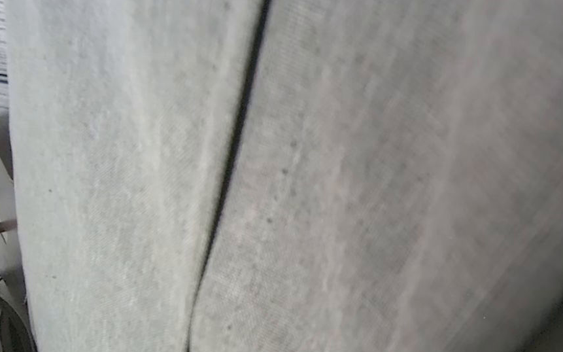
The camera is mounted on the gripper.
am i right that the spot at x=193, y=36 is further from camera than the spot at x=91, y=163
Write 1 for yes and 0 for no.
0
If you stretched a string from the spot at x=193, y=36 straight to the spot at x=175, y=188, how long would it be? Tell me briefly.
approx 4.0 cm
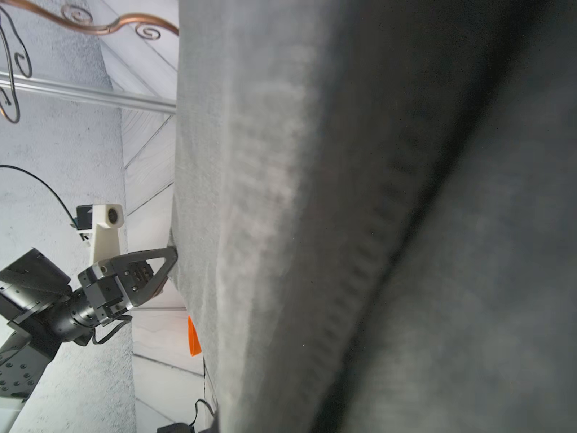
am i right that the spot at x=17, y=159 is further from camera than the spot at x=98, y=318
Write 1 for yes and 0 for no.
1
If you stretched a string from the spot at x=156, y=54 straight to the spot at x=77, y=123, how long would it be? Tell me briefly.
approx 30.5 cm
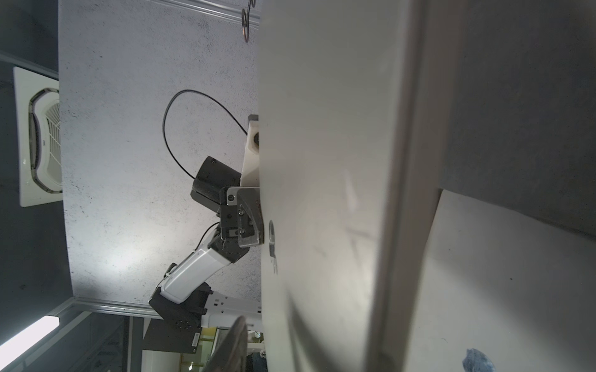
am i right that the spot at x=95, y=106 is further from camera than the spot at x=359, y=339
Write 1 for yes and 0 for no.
1
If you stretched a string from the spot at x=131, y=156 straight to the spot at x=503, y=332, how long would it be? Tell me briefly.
approx 92.5 cm
